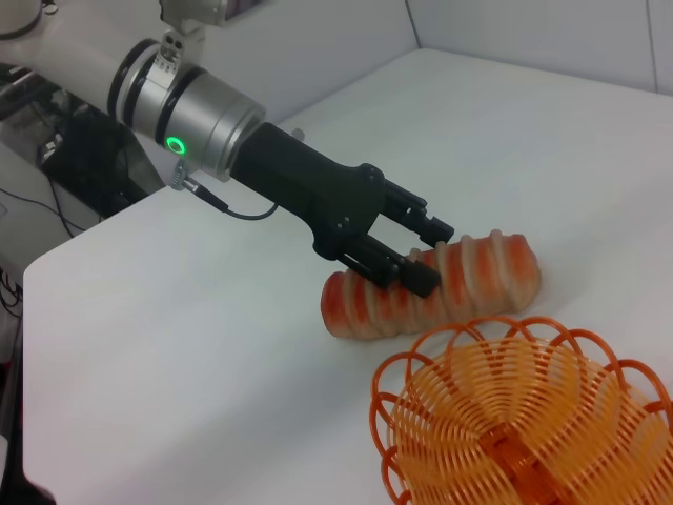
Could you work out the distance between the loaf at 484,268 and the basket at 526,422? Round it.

about 4 inches

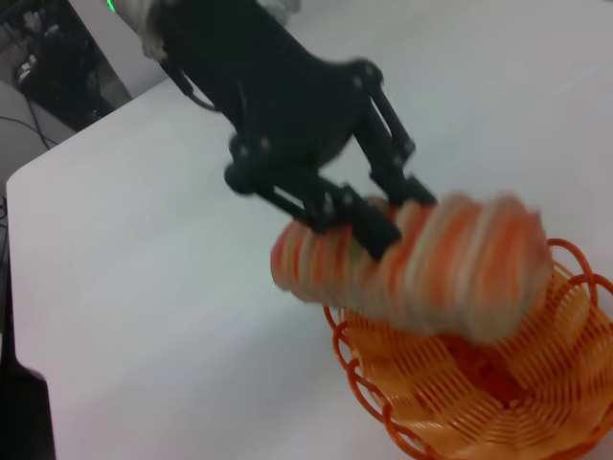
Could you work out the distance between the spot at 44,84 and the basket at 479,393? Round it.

about 68 inches

